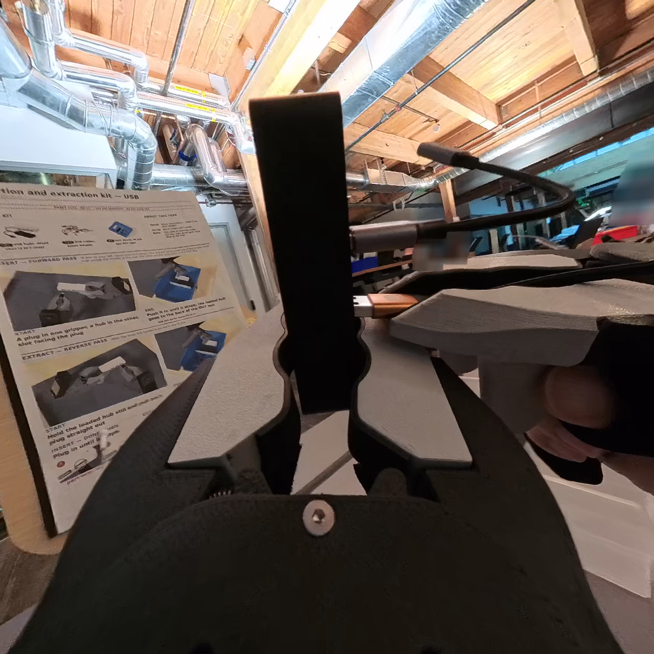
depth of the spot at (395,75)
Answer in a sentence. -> The camera sees the spot at (395,75) at a depth of 2.27 m.
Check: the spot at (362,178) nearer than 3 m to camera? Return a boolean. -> False
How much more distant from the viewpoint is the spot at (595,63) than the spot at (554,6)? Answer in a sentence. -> The distance from the camera to the spot at (595,63) minus the distance to the spot at (554,6) comes out to 0.58 m.
